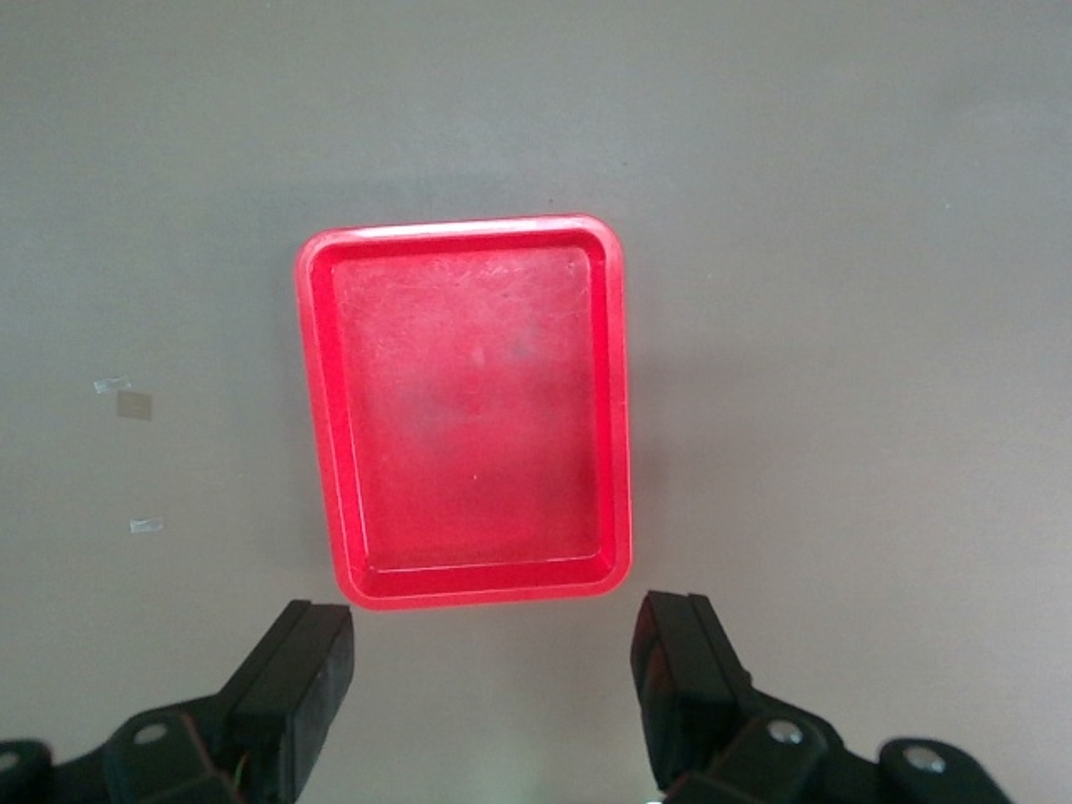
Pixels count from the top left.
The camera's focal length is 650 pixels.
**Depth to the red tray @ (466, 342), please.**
about 56.0 centimeters

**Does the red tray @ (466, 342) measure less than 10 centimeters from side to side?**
no

